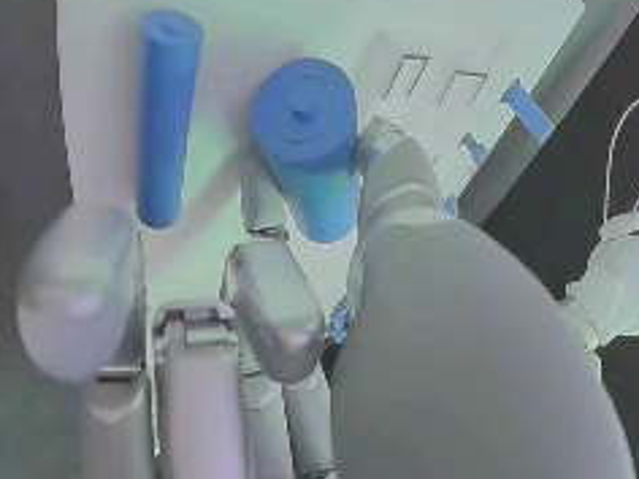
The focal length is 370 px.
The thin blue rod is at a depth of 78 millimeters.
